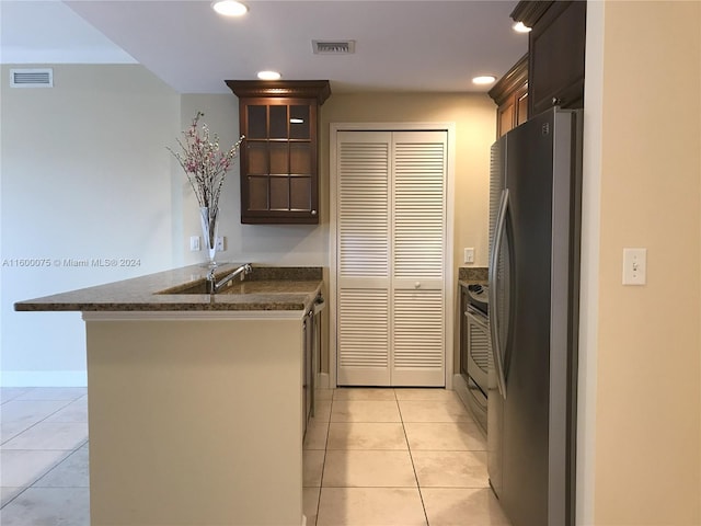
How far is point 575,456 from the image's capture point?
66.1 inches

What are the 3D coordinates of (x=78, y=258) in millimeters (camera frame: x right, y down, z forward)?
(-2274, -41, 3906)

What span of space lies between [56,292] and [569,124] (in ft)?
13.4

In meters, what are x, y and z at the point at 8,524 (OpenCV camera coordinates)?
(-1.52, 1.16, 2.08)

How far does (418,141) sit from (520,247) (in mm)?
2125

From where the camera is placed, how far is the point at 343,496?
2316 millimetres

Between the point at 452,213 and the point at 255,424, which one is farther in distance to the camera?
the point at 452,213

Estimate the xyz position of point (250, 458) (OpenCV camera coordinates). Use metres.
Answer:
(-0.40, 0.78, 1.87)

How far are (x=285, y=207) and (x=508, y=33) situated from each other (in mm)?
1880

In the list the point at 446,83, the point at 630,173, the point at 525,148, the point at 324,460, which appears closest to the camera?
the point at 630,173

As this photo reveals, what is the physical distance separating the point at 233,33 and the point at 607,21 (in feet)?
6.09

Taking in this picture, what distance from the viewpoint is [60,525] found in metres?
2.07

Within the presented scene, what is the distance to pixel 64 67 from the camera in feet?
12.5

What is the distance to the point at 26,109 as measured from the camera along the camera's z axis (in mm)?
3834

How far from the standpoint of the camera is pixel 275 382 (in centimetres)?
185

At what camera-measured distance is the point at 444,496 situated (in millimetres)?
2322

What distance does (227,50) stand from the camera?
281cm

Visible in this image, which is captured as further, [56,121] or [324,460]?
[56,121]

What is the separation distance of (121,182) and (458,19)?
9.62 ft

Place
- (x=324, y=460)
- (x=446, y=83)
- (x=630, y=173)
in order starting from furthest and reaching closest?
1. (x=446, y=83)
2. (x=324, y=460)
3. (x=630, y=173)

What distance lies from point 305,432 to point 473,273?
190 cm

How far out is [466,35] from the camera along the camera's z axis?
258cm

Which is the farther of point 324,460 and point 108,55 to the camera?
point 108,55
